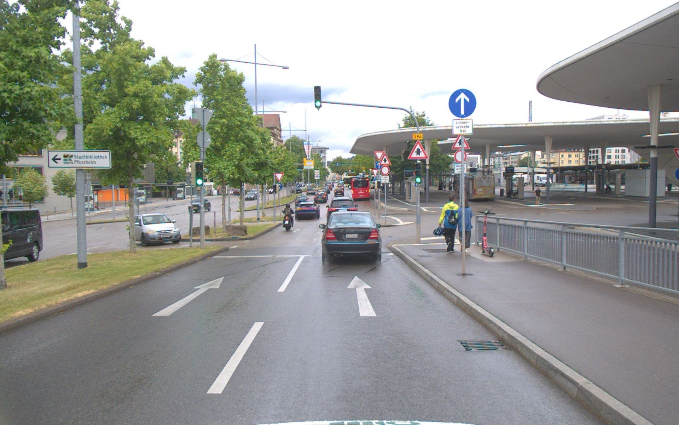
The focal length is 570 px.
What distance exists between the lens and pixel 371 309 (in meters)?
8.91

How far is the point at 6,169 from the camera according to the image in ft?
34.7

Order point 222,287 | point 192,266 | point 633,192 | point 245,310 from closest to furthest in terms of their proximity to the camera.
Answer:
point 245,310 < point 222,287 < point 192,266 < point 633,192

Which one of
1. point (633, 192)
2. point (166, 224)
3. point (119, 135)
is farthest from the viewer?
point (633, 192)

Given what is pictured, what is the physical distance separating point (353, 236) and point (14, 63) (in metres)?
8.54

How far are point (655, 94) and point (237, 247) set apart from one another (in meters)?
20.2

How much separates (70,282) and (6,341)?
492cm

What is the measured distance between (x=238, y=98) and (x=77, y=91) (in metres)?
13.8

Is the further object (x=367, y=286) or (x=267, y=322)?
(x=367, y=286)

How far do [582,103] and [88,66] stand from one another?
29473 millimetres

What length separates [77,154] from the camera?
14744 millimetres

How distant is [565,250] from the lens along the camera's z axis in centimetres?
1244

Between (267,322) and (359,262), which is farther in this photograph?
(359,262)

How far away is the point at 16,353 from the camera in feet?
20.2

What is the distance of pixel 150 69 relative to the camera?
58.0 feet

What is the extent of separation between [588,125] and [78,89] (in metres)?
49.5

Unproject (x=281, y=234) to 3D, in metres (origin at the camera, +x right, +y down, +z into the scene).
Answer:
(-3.40, 1.30, 30.60)

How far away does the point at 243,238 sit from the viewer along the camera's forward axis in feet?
89.3

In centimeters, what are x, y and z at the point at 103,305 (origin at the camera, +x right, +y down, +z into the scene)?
(-390, 148, 922)

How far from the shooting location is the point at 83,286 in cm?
1085

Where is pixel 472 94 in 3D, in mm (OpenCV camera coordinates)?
(2653, -2262, 11865)

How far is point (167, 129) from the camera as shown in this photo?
61.1 feet

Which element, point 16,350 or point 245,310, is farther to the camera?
point 245,310
